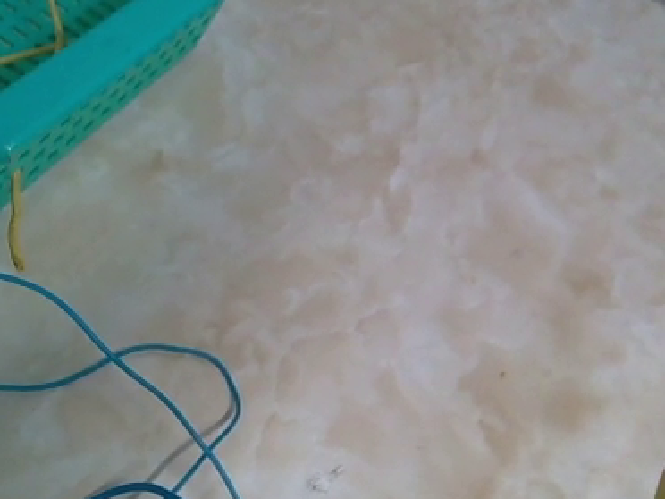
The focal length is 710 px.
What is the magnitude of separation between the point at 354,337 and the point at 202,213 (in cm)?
8.4

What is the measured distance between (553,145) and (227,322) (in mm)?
220

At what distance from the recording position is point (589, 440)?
0.307m

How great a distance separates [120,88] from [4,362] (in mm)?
114

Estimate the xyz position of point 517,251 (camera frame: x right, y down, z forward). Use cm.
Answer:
(9.0, 0.1, 35.0)

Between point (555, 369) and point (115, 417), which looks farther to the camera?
point (555, 369)

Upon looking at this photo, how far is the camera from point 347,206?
1.086 feet

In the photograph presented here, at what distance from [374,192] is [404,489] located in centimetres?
13.8

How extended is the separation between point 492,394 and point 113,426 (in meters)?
0.156

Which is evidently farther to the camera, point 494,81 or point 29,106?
point 494,81

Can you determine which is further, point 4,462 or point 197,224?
point 197,224

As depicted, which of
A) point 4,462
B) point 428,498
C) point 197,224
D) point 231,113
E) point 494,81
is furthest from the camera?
point 494,81

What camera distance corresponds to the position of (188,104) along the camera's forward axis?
333mm

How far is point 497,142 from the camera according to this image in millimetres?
385

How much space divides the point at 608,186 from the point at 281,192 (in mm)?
189

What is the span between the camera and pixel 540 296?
1.112 feet

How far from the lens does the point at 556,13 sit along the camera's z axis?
467 mm

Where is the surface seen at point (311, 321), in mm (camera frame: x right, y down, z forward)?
(-9, 30, 295)

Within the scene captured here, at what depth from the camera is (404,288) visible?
318 mm

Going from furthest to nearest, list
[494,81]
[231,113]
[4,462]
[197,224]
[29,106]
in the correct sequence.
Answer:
[494,81], [231,113], [197,224], [4,462], [29,106]

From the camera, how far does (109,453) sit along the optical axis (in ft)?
0.799

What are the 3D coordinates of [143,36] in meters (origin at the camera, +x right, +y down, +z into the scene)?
(-0.056, -0.064, 0.206)

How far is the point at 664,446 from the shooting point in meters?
0.317
